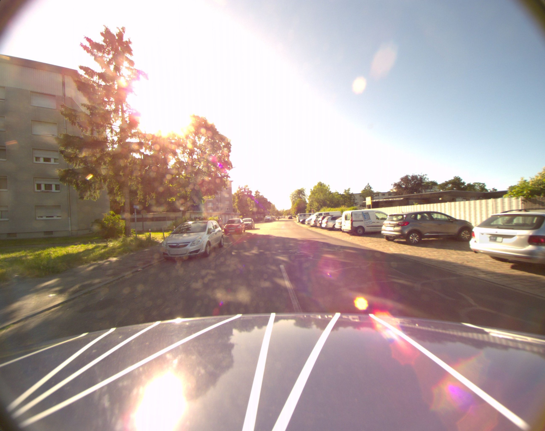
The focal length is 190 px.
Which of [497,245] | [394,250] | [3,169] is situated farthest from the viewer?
[3,169]

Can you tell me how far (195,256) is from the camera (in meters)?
6.88

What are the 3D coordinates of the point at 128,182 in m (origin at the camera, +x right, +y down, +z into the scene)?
(-12.14, -2.93, 16.07)

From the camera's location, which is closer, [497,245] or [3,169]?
[497,245]

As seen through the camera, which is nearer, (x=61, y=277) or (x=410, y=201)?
(x=61, y=277)

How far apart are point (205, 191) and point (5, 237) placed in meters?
17.5

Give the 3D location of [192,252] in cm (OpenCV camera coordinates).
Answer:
(-292, 126, 689)

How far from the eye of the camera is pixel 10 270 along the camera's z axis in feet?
21.0

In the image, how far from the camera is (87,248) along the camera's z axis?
37.2 feet

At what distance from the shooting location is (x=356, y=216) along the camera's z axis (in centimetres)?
1338

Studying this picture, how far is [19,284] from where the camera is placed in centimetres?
518

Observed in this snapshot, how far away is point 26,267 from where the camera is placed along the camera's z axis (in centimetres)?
668

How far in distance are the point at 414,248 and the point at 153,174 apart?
58.8 ft

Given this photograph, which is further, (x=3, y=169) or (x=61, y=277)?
(x=3, y=169)

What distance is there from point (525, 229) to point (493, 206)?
27.5ft

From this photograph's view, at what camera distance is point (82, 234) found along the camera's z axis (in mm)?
20018

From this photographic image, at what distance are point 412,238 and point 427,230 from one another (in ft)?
3.01

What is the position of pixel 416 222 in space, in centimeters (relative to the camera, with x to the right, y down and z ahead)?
(677, 21, 904)

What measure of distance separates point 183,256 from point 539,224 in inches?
378

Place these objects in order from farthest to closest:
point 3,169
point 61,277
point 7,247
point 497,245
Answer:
point 3,169 > point 7,247 > point 61,277 > point 497,245

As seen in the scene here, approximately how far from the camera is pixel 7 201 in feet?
56.0

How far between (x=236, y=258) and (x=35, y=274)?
575 cm

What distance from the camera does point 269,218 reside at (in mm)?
57704
